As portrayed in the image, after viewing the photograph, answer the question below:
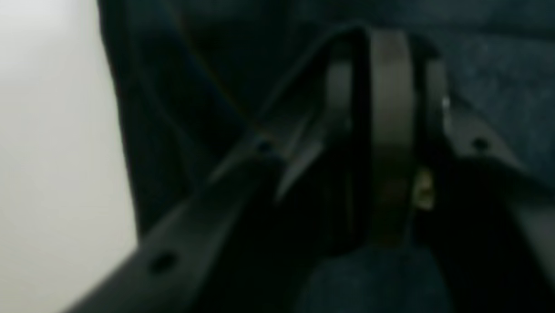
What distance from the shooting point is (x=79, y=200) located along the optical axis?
16.0cm

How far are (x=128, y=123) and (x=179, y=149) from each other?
1.8 cm

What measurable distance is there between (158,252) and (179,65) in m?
0.081

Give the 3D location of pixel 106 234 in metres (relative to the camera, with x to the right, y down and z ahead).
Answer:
(-0.048, 0.022, 0.160)

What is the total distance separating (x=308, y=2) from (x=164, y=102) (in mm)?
48

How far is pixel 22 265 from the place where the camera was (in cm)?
16.5

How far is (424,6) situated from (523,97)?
40 mm

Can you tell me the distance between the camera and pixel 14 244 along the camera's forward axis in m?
0.164

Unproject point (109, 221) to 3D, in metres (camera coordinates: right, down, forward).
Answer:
(-0.047, 0.018, 0.159)

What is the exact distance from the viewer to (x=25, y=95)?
15.8 centimetres

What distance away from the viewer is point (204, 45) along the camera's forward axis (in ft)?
0.457

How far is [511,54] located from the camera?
5.22 inches

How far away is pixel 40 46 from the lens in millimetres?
156

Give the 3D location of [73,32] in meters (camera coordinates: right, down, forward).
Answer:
(-0.057, -0.036, 0.153)

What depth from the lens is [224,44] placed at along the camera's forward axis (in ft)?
0.454

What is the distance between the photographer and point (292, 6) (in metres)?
0.135
